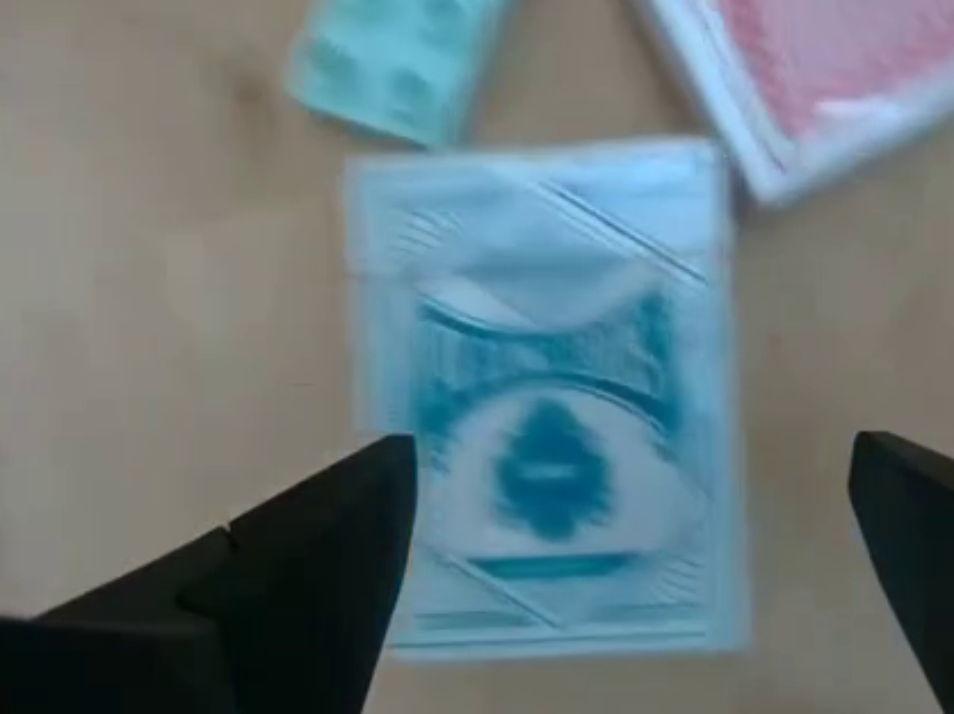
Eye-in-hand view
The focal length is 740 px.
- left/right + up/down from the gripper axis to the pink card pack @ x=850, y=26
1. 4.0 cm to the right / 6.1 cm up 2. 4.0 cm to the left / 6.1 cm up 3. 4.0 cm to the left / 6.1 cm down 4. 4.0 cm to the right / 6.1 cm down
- 1
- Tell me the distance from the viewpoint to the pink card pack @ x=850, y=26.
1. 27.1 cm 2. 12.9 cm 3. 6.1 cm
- 2
